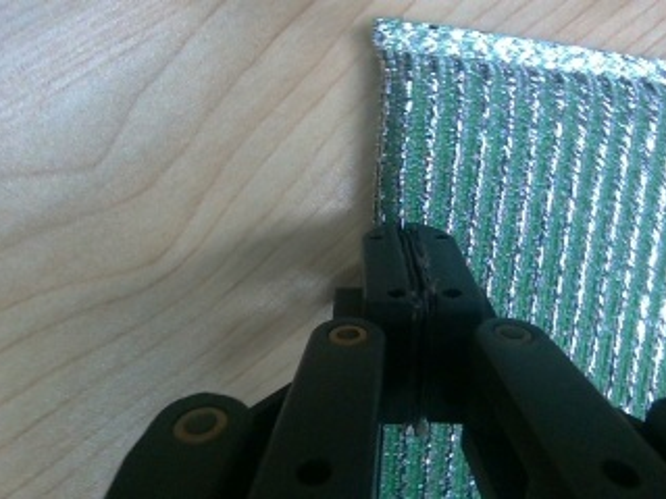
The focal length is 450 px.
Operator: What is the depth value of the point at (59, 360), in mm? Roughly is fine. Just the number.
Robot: 109
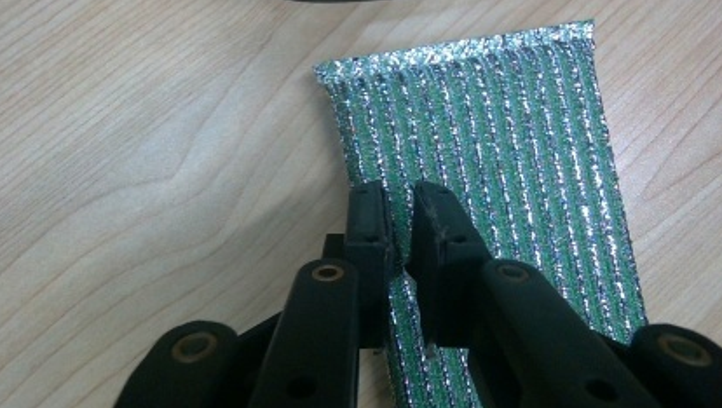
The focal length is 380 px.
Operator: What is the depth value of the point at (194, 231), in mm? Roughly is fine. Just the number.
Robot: 129
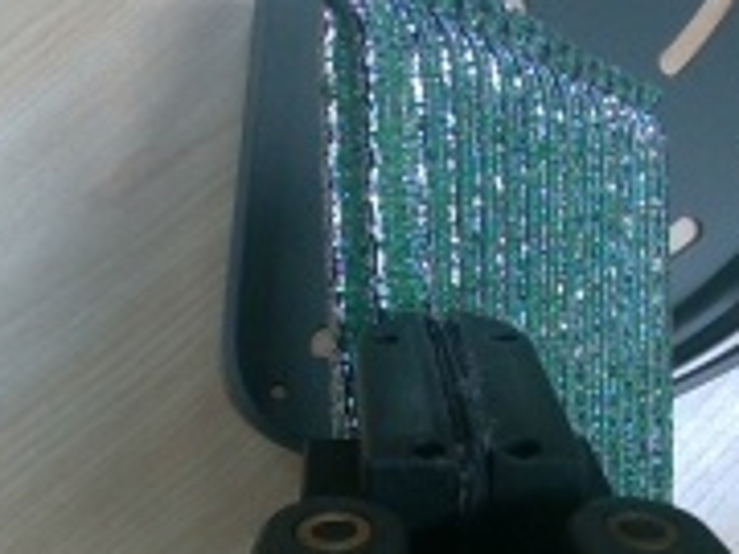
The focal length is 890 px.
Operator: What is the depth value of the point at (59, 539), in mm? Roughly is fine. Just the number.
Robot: 220
